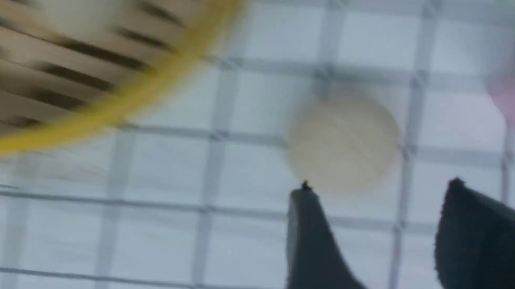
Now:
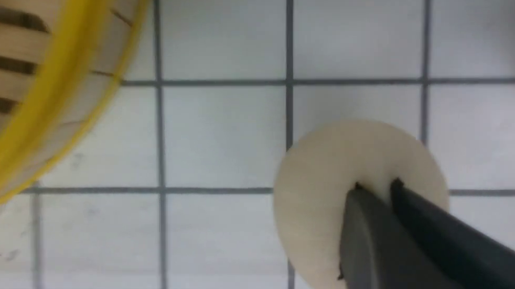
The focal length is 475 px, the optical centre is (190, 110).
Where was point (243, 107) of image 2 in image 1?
[290, 79]
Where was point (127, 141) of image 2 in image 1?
[203, 96]
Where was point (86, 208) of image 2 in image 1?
[168, 142]
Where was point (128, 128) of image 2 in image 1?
[205, 87]
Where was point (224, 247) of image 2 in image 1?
[266, 181]
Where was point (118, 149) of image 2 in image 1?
[196, 102]
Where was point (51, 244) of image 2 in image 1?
[139, 167]
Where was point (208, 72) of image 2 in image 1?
[268, 52]
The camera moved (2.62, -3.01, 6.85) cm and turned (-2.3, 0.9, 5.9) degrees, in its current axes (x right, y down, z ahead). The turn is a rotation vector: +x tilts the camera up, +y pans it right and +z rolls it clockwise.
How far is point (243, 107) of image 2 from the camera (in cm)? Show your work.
In image 1: (290, 79)
Lens distortion: small
With the camera's turn undone = (290, 79) rotated by (2.3, -0.9, -5.9) degrees = (278, 50)
Parallax in y = 50 - 107 = -57 px
Pixels from centre = 50 - 110 = -60 px
Depth = (focal length * move down - pixels from centre * move ahead) / parallax = (475 * (-3.01) - (-60) * 6.85) / (-57) = (-1429.75 - (-411)) / (-57) = -1018.75 / (-57) = 17.9 cm
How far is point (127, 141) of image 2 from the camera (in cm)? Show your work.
In image 1: (203, 96)
Lens distortion: small
With the camera's turn undone = (203, 96) rotated by (2.3, -0.9, -5.9) degrees = (193, 76)
Parallax in x = 193 - 127 = 66 px
Pixels from centre = 193 - 190 = 3 px
Depth = (focal length * move right - pixels from centre * move ahead) / parallax = (475 * 2.62 - 3 * 6.85) / 66 = (1244.5 - 20.55) / 66 = 1223.95 / 66 = 18.5 cm
